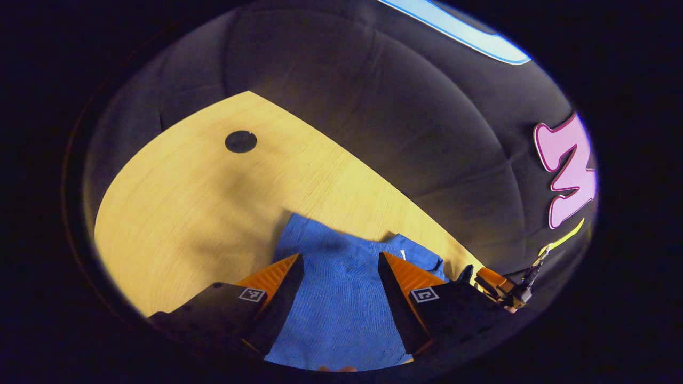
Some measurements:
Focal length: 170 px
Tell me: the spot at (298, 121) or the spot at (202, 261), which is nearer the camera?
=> the spot at (202, 261)
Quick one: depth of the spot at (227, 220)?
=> about 7.8 in
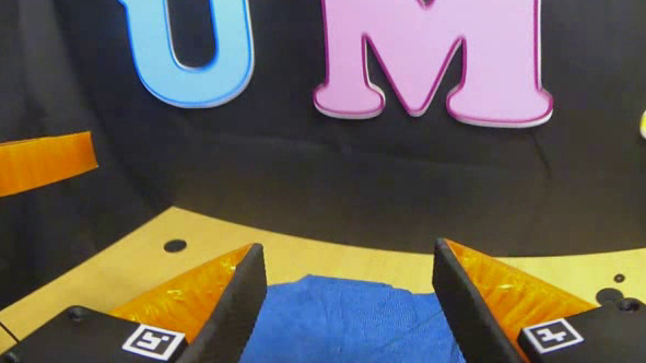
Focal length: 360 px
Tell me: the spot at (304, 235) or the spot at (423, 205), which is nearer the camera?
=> the spot at (423, 205)
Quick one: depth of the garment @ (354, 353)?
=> about 17.7 in
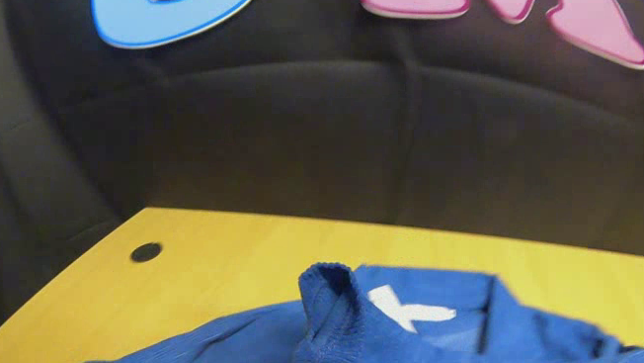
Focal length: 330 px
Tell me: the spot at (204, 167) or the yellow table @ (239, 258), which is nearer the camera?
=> the yellow table @ (239, 258)
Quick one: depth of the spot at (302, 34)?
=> about 14.3 in
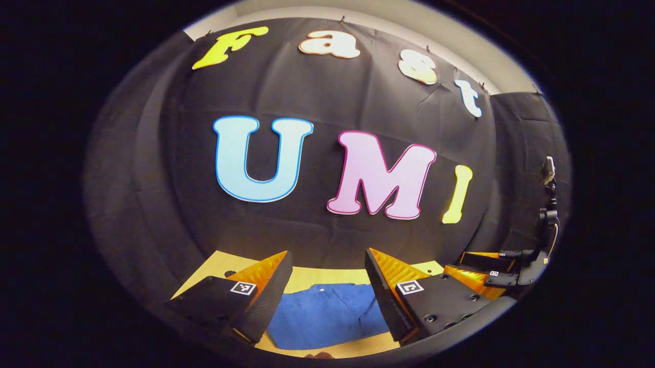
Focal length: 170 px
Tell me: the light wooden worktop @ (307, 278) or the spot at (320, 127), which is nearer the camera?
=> the spot at (320, 127)
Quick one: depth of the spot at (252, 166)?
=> about 19.2 in
